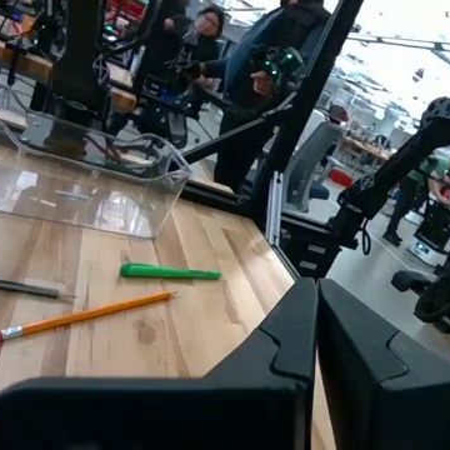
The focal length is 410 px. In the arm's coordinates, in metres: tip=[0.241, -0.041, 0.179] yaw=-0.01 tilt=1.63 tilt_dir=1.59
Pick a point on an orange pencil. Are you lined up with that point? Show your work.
Orange pencil: pixel (30, 329)
Going straight down, the gripper lands: below the picture
Error right in the picture ≈ -0.146 m
Error up in the picture ≈ 0.185 m
Picture right, in the arm's axes = (cos(yaw), sin(yaw)) = (cos(-0.01), sin(-0.01)) = (1.000, -0.010)
Picture up, in the arm's axes = (-sin(yaw), cos(yaw)) = (0.010, 1.000)
Move = error right * picture right + error up * picture up = -0.146 * (1.000, -0.010) + 0.185 * (0.010, 1.000) = (-0.144, 0.186) m
New position = tip + move = (0.241, -0.041) + (-0.144, 0.186) = (0.097, 0.145) m
Distance to move = sqrt((-0.144)^2 + 0.186^2) = 0.235 m
Lined up (within 0.02 m)? 0.235 >= 0.02, so no
